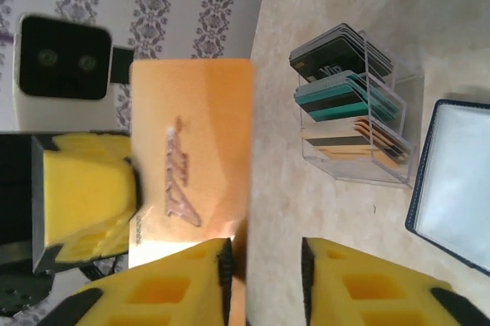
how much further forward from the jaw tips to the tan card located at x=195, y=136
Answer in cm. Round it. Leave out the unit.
2
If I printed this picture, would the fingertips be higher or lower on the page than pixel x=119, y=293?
higher
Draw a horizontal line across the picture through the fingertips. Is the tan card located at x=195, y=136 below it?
no
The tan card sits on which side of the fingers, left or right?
left
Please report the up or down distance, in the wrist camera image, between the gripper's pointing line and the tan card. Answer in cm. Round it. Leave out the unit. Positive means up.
+3
